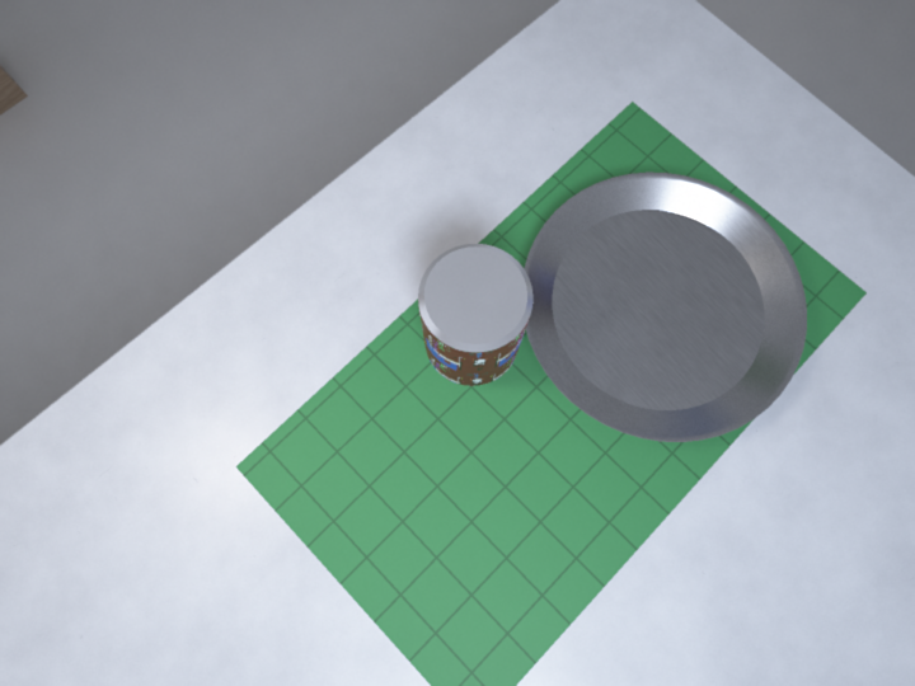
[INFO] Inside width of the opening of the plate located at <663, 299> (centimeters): 22
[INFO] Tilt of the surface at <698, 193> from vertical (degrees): 59
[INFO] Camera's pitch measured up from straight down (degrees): 16
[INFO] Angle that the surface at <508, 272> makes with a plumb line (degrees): 90
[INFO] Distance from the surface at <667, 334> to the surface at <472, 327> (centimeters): 19
